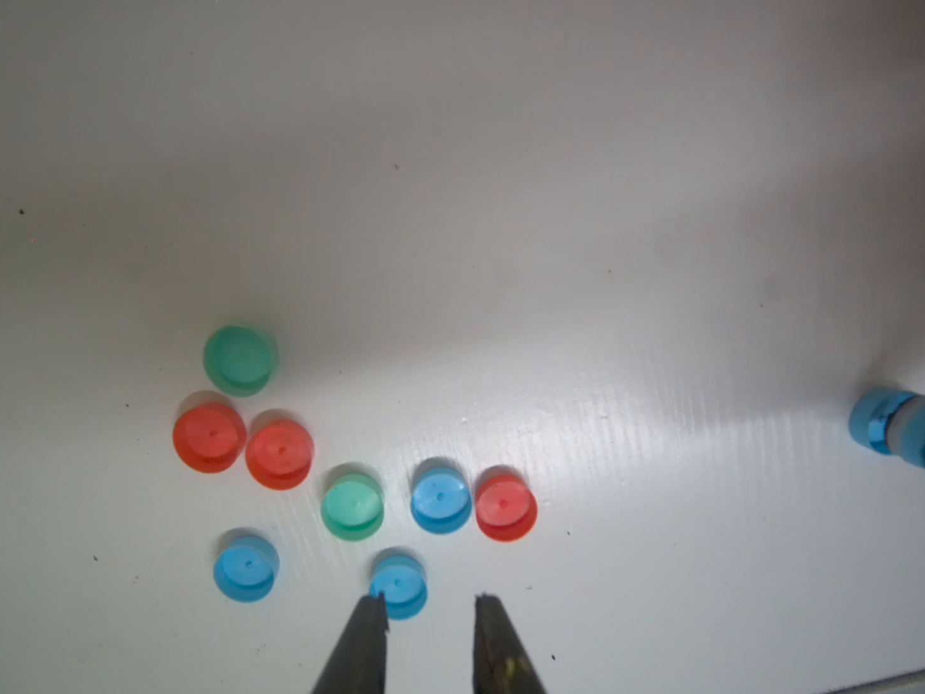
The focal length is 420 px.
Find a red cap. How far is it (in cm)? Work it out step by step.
Location: (210, 431)
Endpoints: (184, 462), (234, 411)
Span in pixels = √((234 - 184)² + (462 - 411)²) = 71 px
Physical span ≈ 2.9 cm
Distance from the camera = focal length · physical span / span in pixels = 420 · 2.9 / 71 = 17.2 cm
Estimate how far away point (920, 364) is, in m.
0.176
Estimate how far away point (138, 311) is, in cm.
16.4
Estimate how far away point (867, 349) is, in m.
0.174
